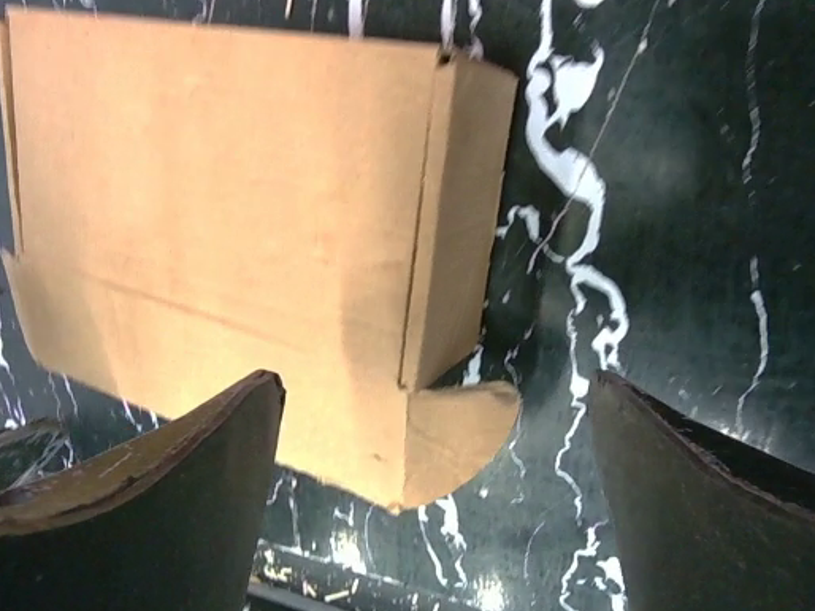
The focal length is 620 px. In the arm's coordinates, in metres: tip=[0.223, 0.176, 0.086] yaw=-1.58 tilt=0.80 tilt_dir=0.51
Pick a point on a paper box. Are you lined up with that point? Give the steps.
Paper box: at (241, 200)
Going straight down, the gripper lands at: (537, 328)
Error right in the image ≈ -0.075 m
Error up in the image ≈ 0.044 m
Image right, in the arm's axes = (cos(yaw), sin(yaw)) = (cos(-1.58), sin(-1.58)) = (-0.009, -1.000)
Image up, in the arm's axes = (-sin(yaw), cos(yaw)) = (1.000, -0.009)
Move = error right × image right + error up × image up = -0.075 × (-0.009, -1.000) + 0.044 × (1.000, -0.009) = (0.045, 0.075) m
New position = tip + move = (0.223, 0.176) + (0.045, 0.075) = (0.268, 0.251) m
Length of the move = √(0.045² + 0.075²) = 0.087 m
Lined up (within 0.02 m)? 0.087 ≥ 0.02, so no
